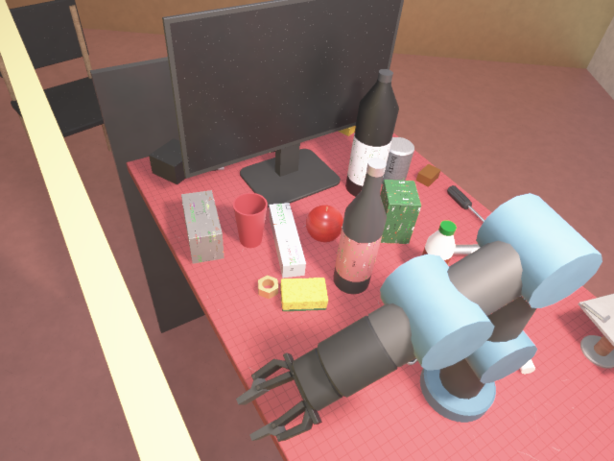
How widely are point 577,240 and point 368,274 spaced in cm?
44.9

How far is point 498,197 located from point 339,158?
5.831ft

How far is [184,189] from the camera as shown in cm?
113.4

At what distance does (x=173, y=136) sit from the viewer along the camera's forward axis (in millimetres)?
1353

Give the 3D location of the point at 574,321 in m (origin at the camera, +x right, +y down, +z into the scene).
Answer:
(0.538, 0.183, 0.938)

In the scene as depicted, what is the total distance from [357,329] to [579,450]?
0.496 m

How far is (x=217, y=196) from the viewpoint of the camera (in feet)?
3.691

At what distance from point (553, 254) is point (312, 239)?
60.2cm

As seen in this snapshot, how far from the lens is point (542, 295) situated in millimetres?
526

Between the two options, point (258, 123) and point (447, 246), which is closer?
point (447, 246)

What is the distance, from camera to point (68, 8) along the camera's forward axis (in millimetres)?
2187

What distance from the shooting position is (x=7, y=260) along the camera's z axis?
2.130 metres

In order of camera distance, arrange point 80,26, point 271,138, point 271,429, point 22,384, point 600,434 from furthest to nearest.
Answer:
point 80,26 → point 22,384 → point 271,138 → point 600,434 → point 271,429

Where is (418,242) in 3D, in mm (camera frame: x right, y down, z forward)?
(255, 27, 1064)

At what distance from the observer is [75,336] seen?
188.4cm

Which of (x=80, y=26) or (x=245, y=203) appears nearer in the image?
(x=245, y=203)

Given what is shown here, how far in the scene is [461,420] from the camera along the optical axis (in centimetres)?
76.3

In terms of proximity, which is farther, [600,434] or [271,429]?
[600,434]

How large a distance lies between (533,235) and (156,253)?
1344mm

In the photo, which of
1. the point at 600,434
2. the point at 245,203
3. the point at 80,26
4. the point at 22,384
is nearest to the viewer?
the point at 600,434

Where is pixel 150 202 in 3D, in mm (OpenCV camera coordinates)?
(-368, -66, 1094)

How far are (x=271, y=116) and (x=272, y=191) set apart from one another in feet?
0.628

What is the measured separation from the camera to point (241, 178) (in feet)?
3.873
